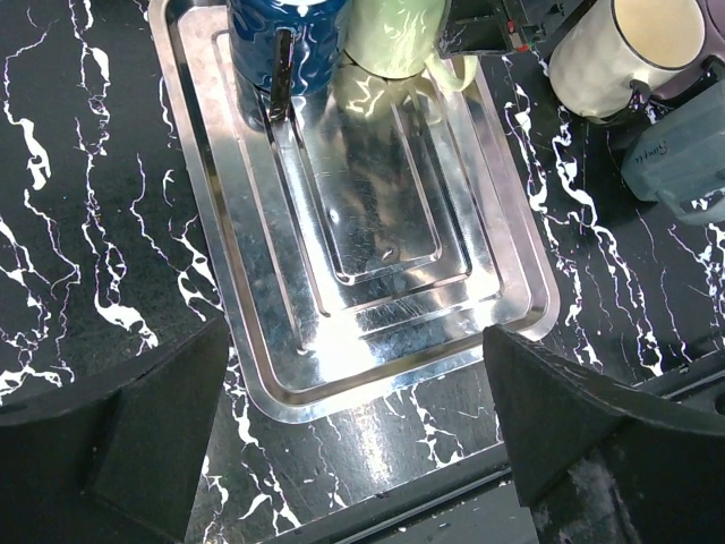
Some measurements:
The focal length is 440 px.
### What distance is the dark blue mug at pixel (283,34) from the camera at in mm?
~277 mm

### Compute the depth of the steel tray at pixel (374,227) in camera coordinates. Report lengths in mm.
~350 mm

### Which of the two, the spot at (624,466) or the cream mug at pixel (629,51), is further from the camera?
The cream mug at pixel (629,51)

### For this image, determine the depth of the spot at (203,423). Report lengths in mm.
~122 mm

### Of the spot at (505,272) and the spot at (321,62), which has the smaller depth?
The spot at (321,62)

### Hey, which is nearer the camera, the spot at (651,328) or the green mug at pixel (397,34)?
The green mug at pixel (397,34)

### How far do you reckon the dark blue mug at pixel (283,34) is from the cream mug at pixel (629,51) in mm?
~256 mm

### depth of the spot at (280,274)
Report lengths in mm.
~327 mm

